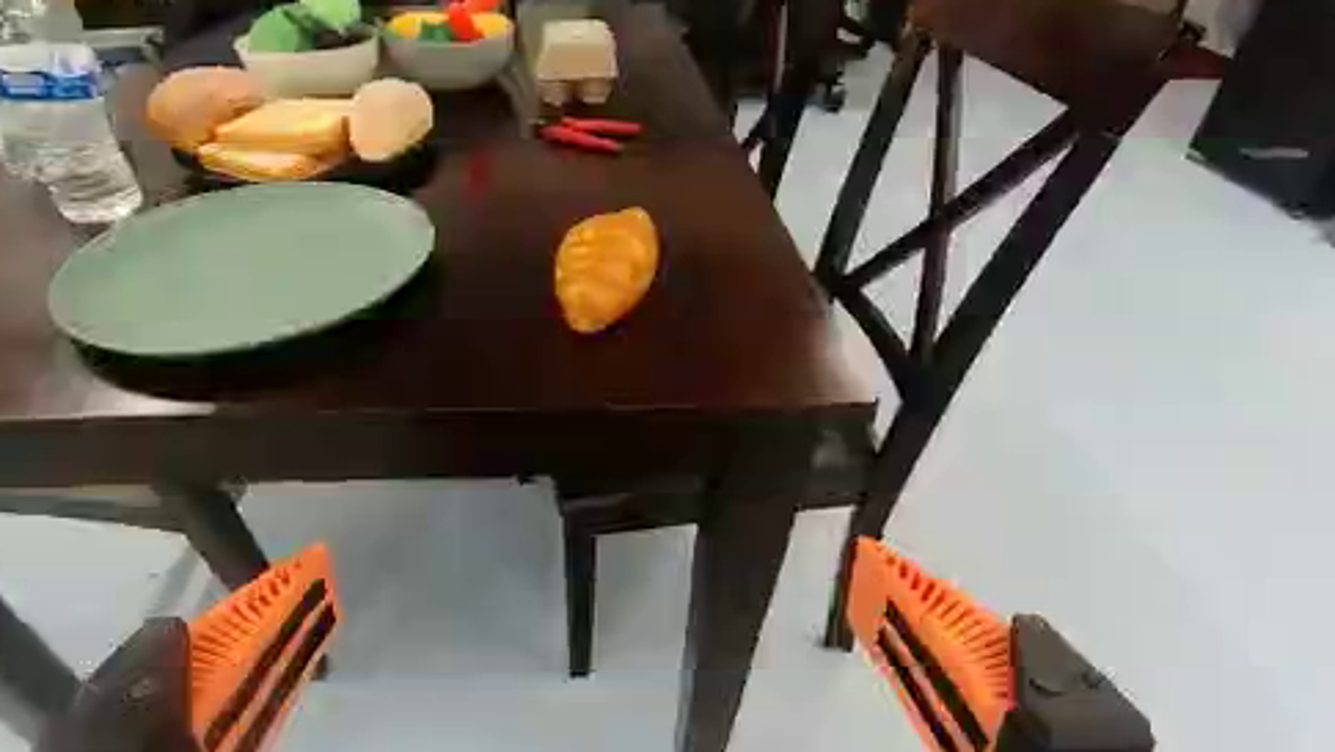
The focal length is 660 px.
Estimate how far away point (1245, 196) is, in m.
2.355
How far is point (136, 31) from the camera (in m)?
3.192
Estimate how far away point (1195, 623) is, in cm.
105.0
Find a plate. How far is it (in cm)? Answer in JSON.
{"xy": [249, 271], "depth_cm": 45.4}
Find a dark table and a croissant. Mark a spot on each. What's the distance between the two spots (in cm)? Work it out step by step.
Dark table: at (483, 353), depth ≈ 39.8 cm
Croissant: at (606, 271), depth ≈ 41.1 cm
Gap in the image plane ≈ 9.2 cm
Depth gap = 41.1 − 39.8 = 1.3 cm
Straight-line distance = √(gap in the image plane² + depth gap²) = √(9.2² + 1.3²) = 9.3 cm
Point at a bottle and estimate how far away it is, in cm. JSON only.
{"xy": [64, 103], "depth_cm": 46.3}
